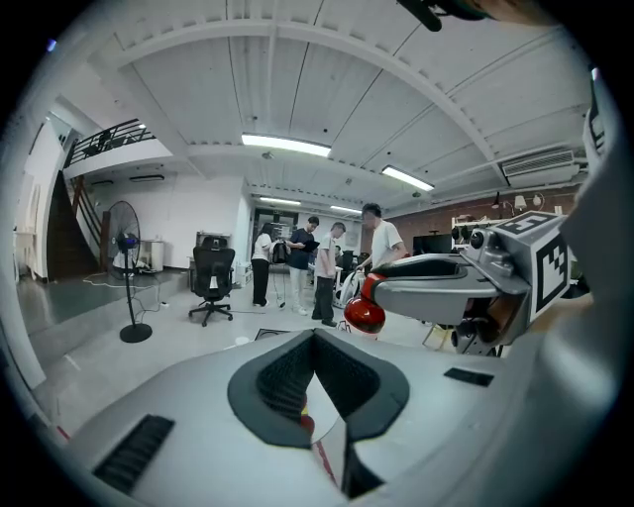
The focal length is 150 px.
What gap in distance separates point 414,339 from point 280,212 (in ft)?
16.495

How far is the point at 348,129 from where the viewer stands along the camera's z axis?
1.787 metres

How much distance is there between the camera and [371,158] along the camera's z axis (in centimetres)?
245.0

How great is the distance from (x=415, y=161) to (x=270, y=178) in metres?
3.391

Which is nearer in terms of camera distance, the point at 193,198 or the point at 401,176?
the point at 401,176

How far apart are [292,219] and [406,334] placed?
457.9 cm

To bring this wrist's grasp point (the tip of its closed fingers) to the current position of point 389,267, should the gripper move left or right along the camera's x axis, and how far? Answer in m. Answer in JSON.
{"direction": "right", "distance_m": 0.071}

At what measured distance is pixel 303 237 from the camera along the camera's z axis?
7.743 feet

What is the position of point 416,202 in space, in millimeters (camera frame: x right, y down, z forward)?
(3067, -1556, 4008)

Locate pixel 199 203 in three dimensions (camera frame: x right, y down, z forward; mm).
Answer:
(-3001, -1256, 3133)

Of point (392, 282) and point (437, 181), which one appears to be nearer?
point (392, 282)

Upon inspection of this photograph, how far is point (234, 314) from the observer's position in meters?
2.101

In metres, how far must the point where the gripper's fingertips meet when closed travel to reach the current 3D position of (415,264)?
0.113

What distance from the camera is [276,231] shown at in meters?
5.116

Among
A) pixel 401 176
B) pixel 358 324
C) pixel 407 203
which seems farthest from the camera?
pixel 407 203

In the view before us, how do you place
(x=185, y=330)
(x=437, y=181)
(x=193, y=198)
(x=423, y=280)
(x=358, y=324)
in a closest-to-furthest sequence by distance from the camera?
(x=423, y=280)
(x=358, y=324)
(x=185, y=330)
(x=437, y=181)
(x=193, y=198)

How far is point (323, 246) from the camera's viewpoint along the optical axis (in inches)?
85.52

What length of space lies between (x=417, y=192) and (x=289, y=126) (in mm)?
2863

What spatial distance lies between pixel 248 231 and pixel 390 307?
5.298m

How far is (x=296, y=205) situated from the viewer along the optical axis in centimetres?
491.6

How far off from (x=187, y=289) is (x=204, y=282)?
1798 mm

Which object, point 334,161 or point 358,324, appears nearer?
point 358,324

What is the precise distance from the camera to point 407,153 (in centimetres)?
207.9

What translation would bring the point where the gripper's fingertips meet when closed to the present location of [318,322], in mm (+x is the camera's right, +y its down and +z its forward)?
(9, 1067, 2155)

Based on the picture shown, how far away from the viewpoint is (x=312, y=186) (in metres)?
4.044

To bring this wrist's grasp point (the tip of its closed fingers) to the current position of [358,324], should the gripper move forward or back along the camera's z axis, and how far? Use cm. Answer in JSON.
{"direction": "forward", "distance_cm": 3.0}

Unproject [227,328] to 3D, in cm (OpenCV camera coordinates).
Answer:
(-119.9, 101.1, 169.1)
